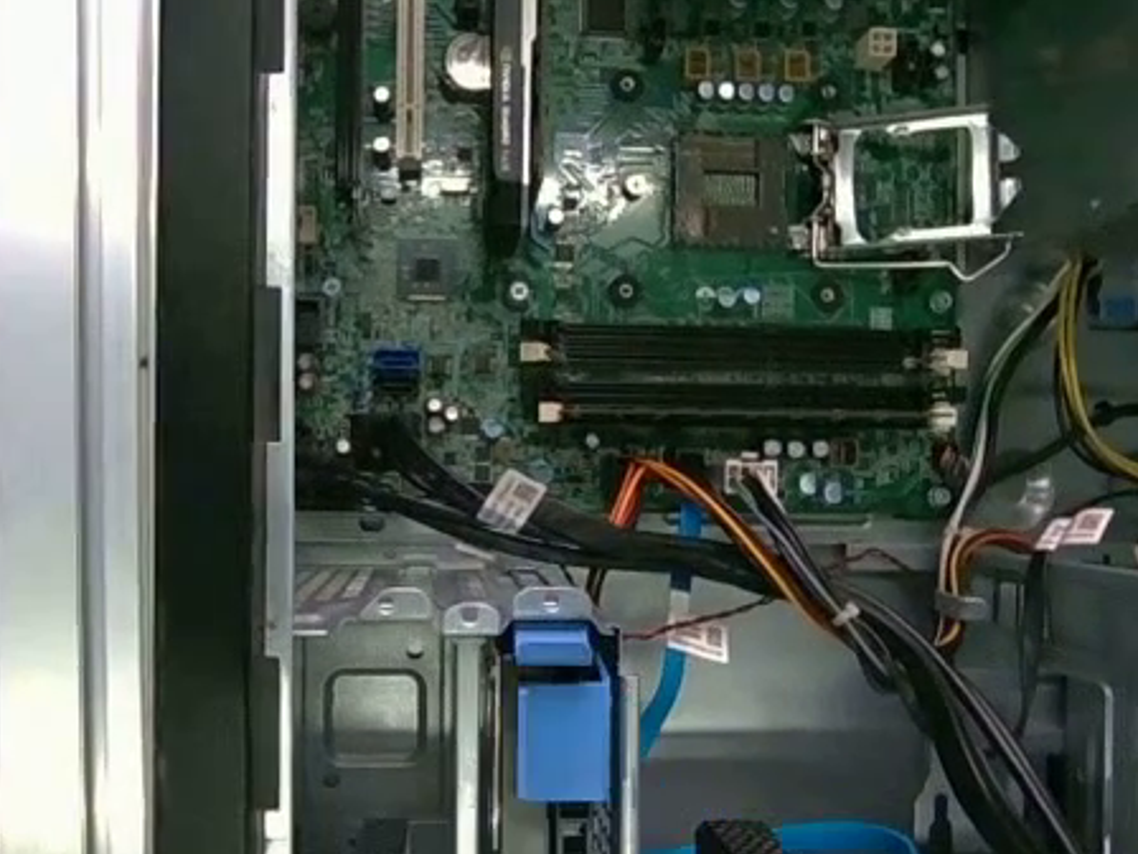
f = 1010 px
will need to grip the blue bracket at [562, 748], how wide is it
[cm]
Probably around 2.0 centimetres.
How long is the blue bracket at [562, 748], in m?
close to 0.040 metres
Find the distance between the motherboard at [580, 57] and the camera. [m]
The camera is 0.365 metres from the motherboard at [580, 57].
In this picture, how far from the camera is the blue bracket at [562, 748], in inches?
About 8.8 inches from the camera.
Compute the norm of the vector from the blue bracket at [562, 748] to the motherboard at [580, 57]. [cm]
~25.5 centimetres
